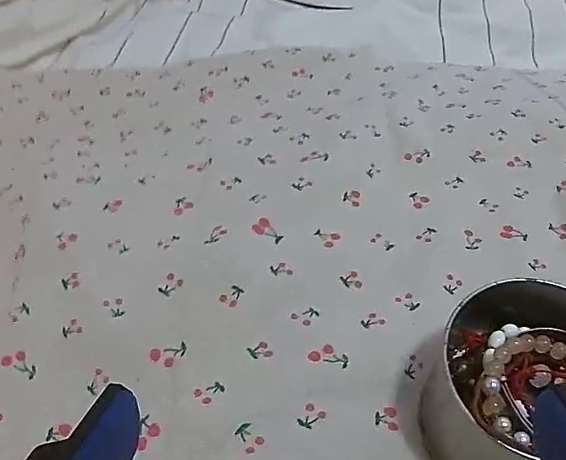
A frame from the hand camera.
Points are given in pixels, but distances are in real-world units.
Can you estimate how far pixel column 473, row 130 is from pixel column 501, row 62? About 0.186 m.
Pixel column 459, row 269 — depth? About 0.289 m.
What's the distance to pixel column 501, row 62 from the camera position? About 0.505 m.
Please determine whether pixel column 93, row 426 is closer to the camera than pixel column 516, row 56. Yep.
